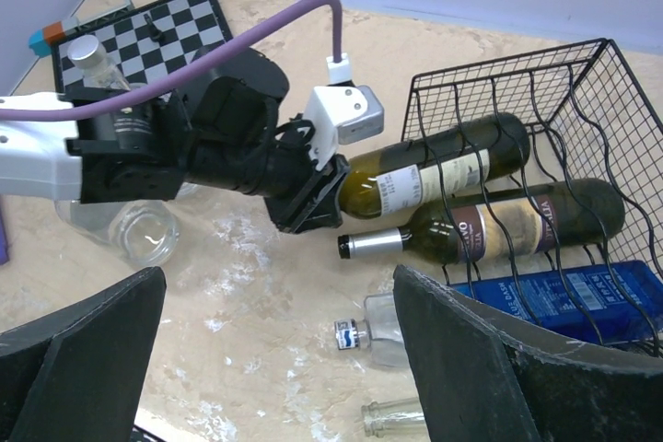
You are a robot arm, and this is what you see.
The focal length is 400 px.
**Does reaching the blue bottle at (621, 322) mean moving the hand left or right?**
right

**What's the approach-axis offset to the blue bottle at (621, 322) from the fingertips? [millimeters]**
101 millimeters

